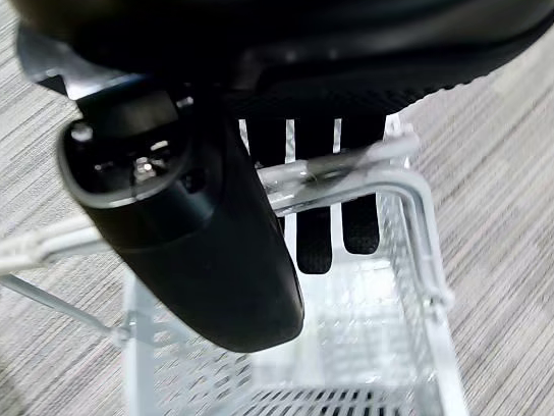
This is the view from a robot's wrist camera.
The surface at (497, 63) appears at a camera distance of 6 centimetres.
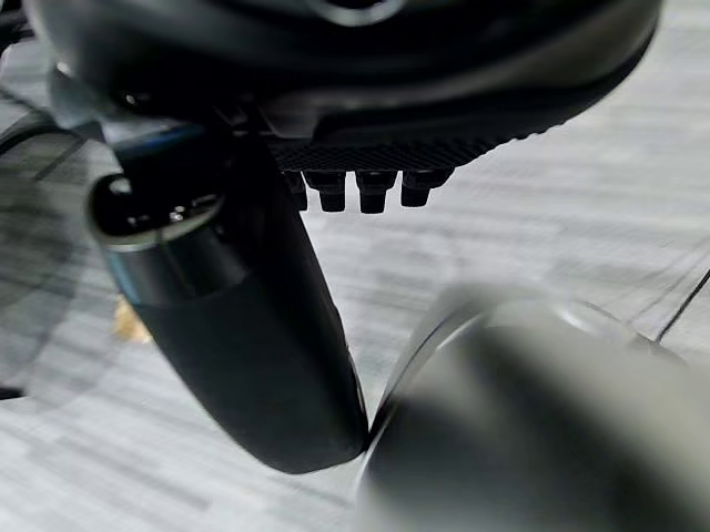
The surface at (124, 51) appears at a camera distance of 5 centimetres.
